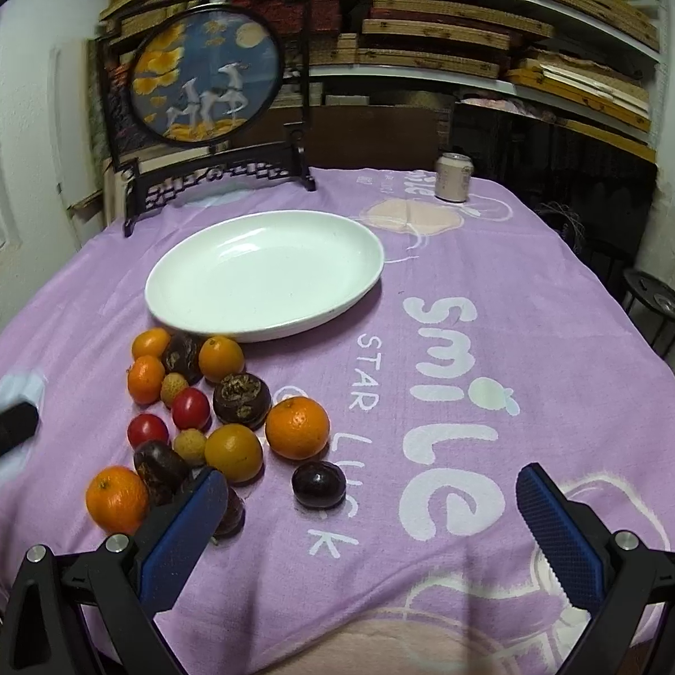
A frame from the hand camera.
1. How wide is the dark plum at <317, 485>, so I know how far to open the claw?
0.031 meters
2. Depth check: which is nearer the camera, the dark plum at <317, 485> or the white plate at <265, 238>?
the dark plum
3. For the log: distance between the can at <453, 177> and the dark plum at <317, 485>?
0.583 meters
